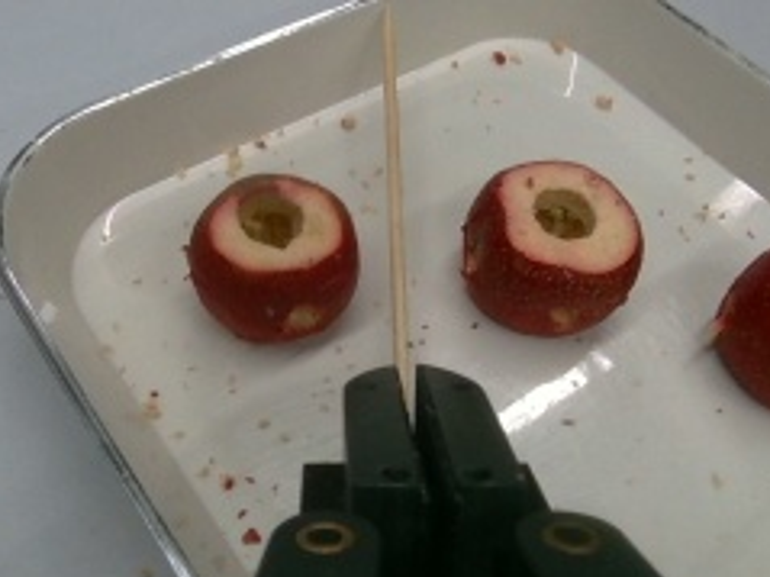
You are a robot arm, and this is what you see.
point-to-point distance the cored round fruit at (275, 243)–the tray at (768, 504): 9.4 cm
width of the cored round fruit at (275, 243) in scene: 2.8 cm
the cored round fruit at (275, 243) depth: 11.9 cm
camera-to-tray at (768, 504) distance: 11.6 cm
